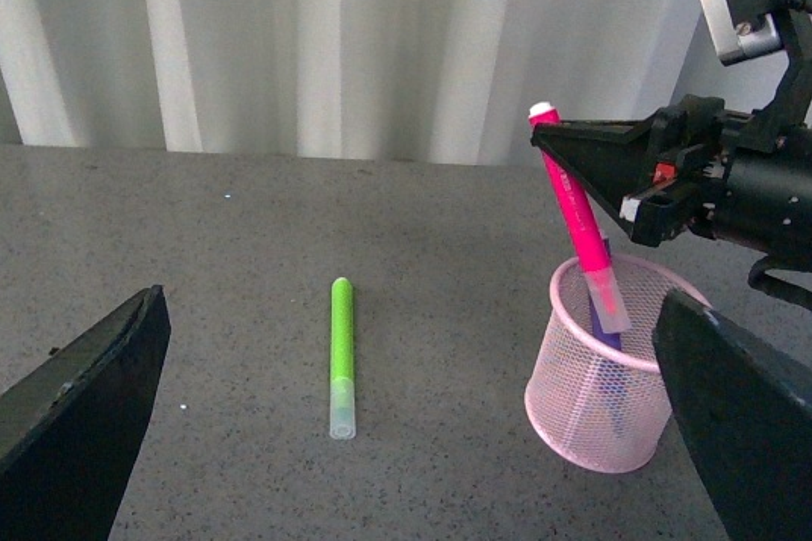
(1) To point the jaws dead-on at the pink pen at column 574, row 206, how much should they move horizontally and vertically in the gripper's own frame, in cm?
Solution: You'd move 11 centimeters to the right and 9 centimeters down.
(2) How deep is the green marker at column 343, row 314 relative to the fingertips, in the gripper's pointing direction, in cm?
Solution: 26 centimeters ahead.
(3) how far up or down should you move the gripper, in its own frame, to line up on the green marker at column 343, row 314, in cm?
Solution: Go 23 centimeters down.
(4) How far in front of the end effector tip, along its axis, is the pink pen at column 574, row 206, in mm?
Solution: The pink pen at column 574, row 206: 185 millimeters.
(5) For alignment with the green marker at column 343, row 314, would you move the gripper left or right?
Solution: Left.
